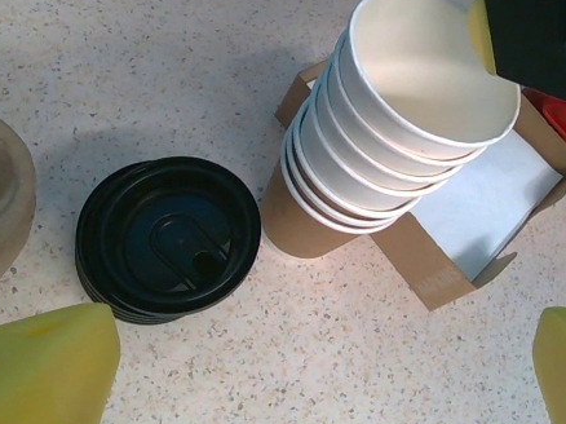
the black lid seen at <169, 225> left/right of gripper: left
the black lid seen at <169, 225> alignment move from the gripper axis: 89 mm left, then 99 mm down
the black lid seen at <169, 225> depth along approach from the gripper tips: 167 mm
